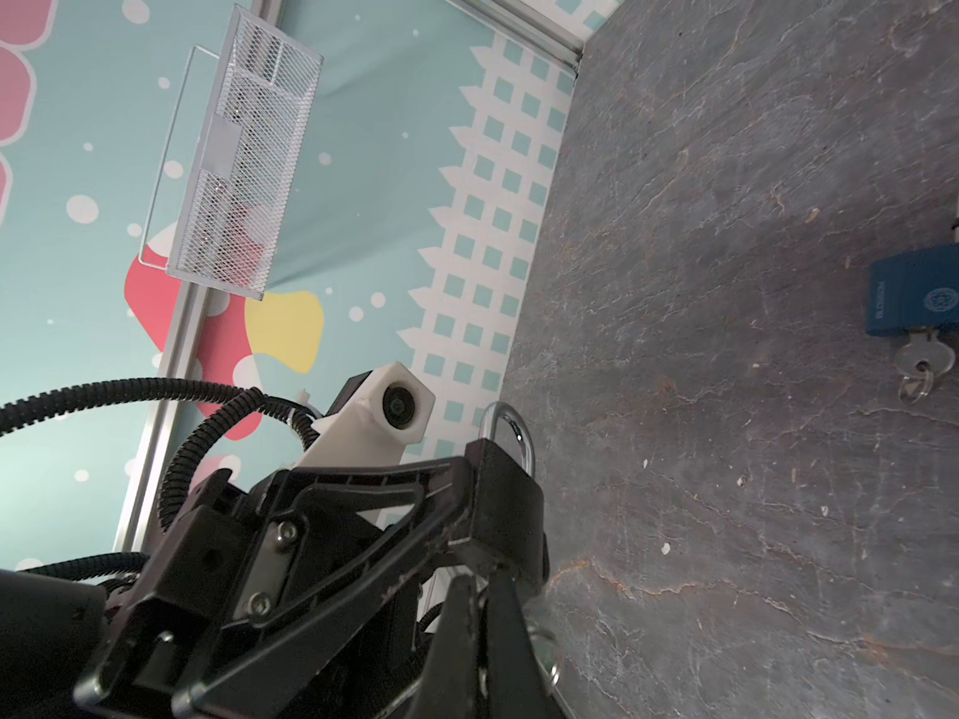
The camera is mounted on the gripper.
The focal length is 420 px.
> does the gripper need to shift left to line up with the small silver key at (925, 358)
no
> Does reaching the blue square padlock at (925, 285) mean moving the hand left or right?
Looks like right.
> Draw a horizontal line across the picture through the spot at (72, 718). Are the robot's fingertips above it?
Yes.
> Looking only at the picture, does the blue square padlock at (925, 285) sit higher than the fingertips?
Yes.
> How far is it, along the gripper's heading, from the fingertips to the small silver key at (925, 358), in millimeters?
Still 107 millimeters.
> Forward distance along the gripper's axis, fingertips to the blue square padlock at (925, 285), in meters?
Estimated 0.121 meters.
